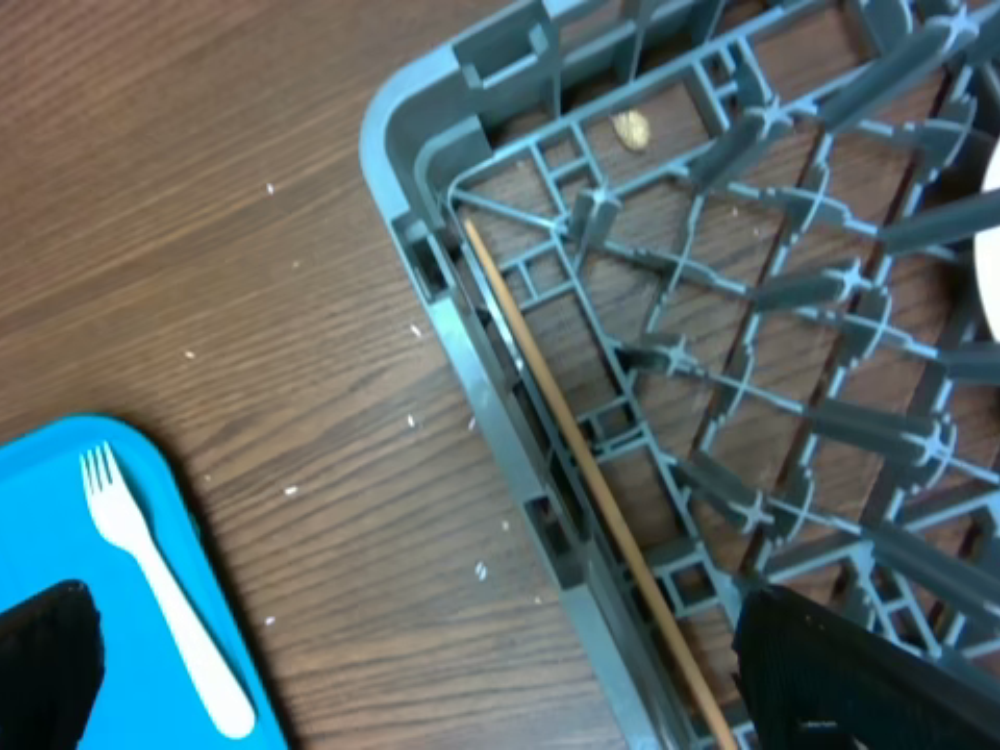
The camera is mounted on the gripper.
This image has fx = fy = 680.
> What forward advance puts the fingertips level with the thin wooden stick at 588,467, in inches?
6.5 inches.
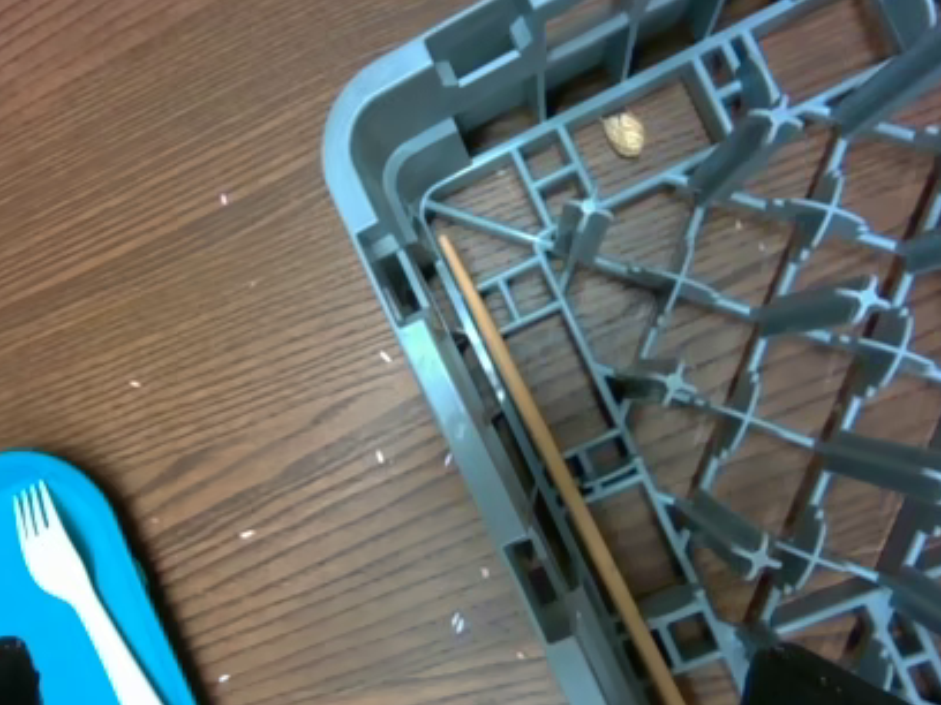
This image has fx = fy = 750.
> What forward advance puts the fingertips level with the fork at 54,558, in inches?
7.9 inches.
